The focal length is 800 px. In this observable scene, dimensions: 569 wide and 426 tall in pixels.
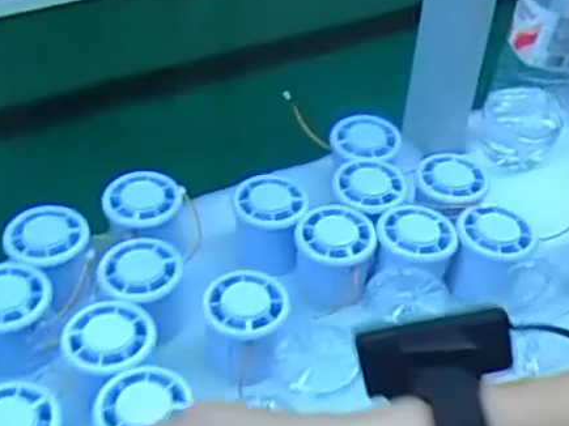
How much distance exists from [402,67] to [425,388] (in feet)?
2.087

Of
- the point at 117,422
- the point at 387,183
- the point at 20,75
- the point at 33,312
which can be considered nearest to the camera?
the point at 117,422

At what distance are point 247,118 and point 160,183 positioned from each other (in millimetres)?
309

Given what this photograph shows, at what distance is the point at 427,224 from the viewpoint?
57.5 centimetres

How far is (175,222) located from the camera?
1.873ft

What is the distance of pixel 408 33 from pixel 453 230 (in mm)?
368

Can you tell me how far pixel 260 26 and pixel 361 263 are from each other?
59.3 cm

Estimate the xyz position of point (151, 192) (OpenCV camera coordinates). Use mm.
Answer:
(-98, -15, 588)

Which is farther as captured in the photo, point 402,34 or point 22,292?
point 402,34

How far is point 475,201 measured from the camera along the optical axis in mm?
595

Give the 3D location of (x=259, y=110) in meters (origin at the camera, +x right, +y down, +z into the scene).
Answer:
(-0.027, -0.113, 0.886)

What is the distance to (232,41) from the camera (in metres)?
1.056

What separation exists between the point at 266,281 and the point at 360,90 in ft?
1.483

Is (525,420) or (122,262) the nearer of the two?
(525,420)

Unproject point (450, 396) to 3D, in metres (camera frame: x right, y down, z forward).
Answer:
(0.068, 0.075, 0.329)

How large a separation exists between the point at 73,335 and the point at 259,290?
4.72 inches

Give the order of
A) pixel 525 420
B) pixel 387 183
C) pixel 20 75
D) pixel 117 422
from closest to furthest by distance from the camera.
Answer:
1. pixel 525 420
2. pixel 117 422
3. pixel 387 183
4. pixel 20 75

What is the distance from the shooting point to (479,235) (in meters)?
0.566

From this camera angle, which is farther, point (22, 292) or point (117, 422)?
point (22, 292)

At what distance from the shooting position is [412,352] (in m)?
0.341

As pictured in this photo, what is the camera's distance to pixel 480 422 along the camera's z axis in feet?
1.078

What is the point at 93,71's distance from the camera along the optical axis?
1026mm

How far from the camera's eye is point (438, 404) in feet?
1.075
